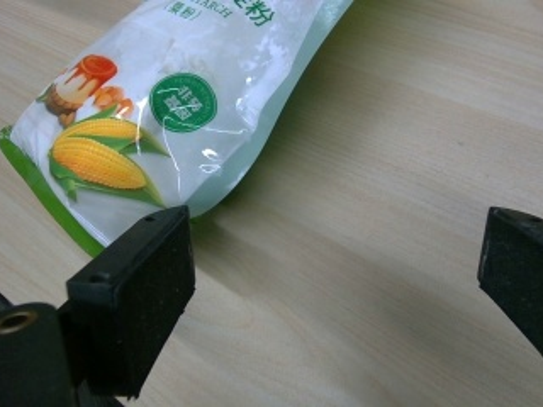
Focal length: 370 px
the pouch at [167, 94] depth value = 15 centimetres.
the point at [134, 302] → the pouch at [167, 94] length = 10 centimetres.
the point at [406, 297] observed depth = 14 centimetres.
